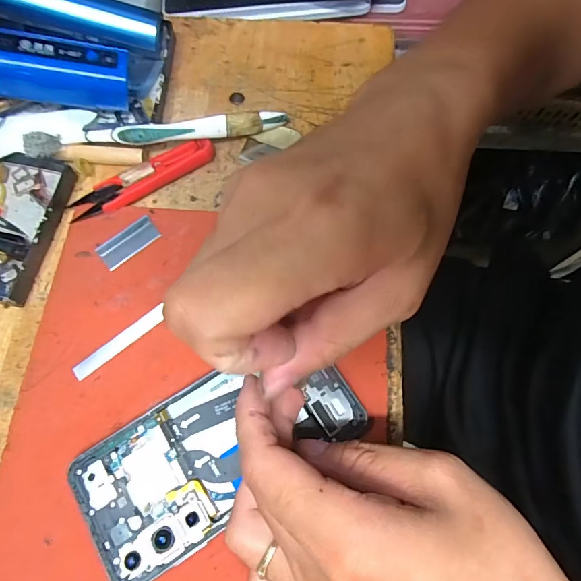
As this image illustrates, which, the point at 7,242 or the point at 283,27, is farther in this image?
the point at 283,27

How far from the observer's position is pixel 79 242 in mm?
262

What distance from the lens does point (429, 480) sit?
160 mm

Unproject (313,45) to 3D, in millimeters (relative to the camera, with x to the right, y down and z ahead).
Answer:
(18, -192, 323)

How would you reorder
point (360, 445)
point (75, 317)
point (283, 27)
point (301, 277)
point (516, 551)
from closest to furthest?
point (301, 277)
point (516, 551)
point (360, 445)
point (75, 317)
point (283, 27)

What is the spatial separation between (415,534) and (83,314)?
0.208m

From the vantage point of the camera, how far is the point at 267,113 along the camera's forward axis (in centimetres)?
28.5

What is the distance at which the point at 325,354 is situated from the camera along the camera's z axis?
15.3 centimetres

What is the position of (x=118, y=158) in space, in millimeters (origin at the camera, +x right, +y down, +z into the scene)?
(-116, -90, 279)

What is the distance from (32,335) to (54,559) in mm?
120

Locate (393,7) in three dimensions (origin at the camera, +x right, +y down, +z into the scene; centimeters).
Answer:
(9.1, -24.8, 36.2)

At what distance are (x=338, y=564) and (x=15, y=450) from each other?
0.182 meters

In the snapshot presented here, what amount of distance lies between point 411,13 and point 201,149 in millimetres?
242

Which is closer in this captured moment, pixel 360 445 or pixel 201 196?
pixel 360 445

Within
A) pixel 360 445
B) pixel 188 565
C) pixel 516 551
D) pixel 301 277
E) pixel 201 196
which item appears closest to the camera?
pixel 301 277

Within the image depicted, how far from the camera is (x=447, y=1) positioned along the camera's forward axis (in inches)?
15.01

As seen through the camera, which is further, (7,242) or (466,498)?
(7,242)

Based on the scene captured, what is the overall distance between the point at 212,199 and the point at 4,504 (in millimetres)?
207

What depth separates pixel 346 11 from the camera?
0.356m

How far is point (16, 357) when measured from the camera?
0.793ft

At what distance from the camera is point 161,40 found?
300 millimetres

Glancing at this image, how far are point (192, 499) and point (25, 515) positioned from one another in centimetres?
8.5

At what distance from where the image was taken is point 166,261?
257mm
